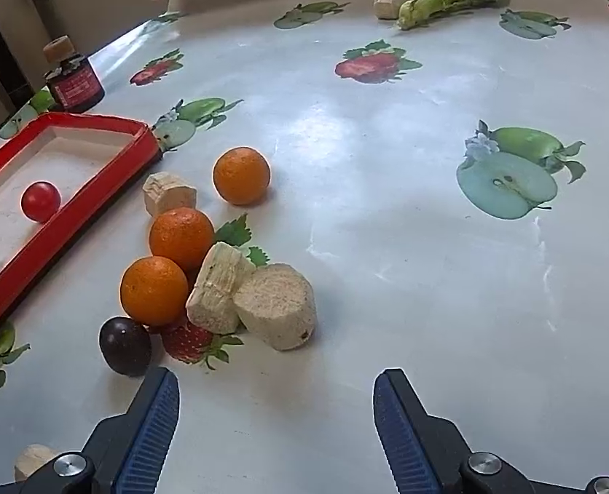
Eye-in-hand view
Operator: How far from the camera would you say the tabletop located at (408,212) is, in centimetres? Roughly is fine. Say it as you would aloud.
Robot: twenty-four centimetres
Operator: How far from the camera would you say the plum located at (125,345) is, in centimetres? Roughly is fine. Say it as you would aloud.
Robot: nineteen centimetres
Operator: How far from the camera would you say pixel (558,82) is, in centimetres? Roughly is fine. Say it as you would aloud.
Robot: thirty centimetres
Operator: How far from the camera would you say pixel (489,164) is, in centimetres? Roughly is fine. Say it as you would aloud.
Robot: twenty-five centimetres
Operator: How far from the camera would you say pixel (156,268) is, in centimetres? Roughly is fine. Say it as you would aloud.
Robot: twenty-one centimetres
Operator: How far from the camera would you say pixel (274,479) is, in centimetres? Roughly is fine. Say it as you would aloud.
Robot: sixteen centimetres
